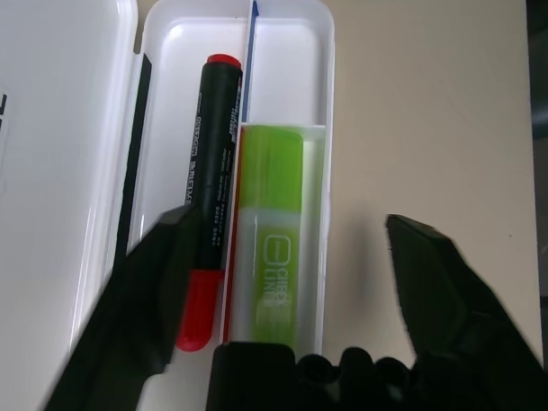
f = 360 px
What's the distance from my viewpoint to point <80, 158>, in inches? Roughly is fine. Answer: Somewhere near 5 in.
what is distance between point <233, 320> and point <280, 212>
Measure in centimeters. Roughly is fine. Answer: 5 cm
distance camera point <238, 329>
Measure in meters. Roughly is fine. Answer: About 0.14 m from the camera.
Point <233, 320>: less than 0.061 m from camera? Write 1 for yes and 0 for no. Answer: 0
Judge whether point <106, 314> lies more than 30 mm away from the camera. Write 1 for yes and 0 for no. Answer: 1
